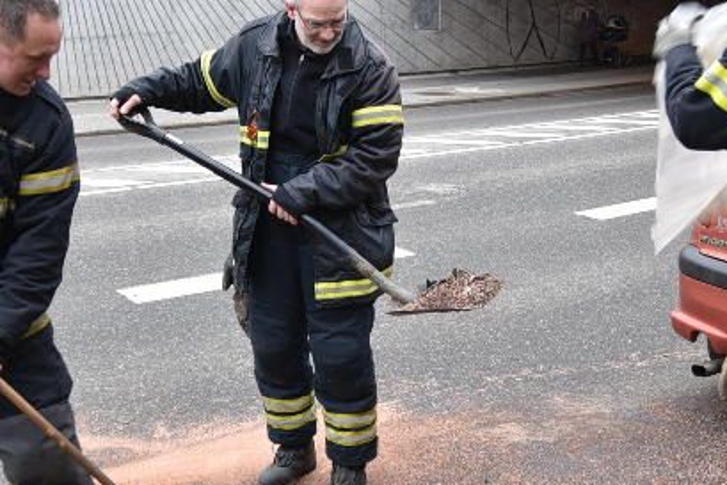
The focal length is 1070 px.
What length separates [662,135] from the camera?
11.7 ft

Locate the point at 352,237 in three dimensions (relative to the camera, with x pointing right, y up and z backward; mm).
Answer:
(-37, 18, -3714)

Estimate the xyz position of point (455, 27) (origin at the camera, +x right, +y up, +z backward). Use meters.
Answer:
(2.01, 4.68, -23.70)

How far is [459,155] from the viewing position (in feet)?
39.3

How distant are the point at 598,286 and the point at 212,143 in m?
7.69

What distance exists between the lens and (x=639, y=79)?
22.5m

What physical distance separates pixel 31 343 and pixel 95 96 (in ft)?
55.3

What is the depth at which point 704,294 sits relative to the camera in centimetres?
446

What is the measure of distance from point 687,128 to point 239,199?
1.56 metres

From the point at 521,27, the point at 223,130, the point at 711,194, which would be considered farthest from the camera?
the point at 521,27

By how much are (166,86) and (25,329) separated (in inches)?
49.5

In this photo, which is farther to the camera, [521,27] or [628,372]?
[521,27]

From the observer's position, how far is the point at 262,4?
69.1 feet

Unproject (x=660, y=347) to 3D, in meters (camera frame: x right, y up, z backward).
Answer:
(1.52, -0.54, -5.50)

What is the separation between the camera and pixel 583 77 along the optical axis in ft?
75.4

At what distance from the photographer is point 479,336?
5.73 meters

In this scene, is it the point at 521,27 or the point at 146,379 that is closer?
the point at 146,379

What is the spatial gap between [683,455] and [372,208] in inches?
63.8

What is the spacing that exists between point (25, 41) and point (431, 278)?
14.4ft

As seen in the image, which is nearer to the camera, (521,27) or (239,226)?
(239,226)

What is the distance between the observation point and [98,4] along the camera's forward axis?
62.6 feet

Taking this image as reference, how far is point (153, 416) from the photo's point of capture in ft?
15.5

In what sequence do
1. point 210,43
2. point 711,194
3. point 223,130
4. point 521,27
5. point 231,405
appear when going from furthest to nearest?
point 521,27 → point 210,43 → point 223,130 → point 231,405 → point 711,194
